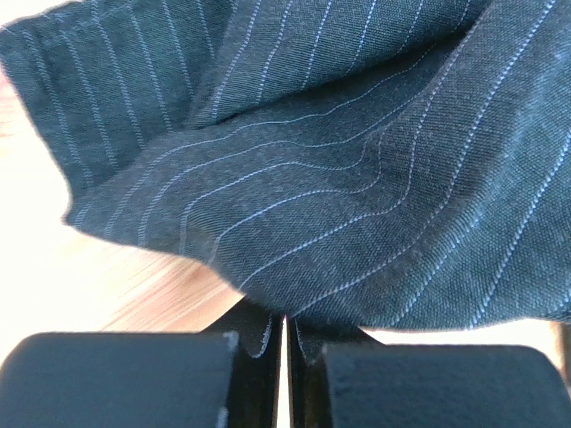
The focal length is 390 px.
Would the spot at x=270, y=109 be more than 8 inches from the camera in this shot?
no
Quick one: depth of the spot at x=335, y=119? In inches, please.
5.3 inches
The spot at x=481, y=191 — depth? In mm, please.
89 millimetres
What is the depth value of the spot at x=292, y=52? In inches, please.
5.1 inches
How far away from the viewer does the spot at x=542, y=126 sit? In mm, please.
91 millimetres
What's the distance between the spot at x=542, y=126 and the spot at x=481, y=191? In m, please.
0.022 metres
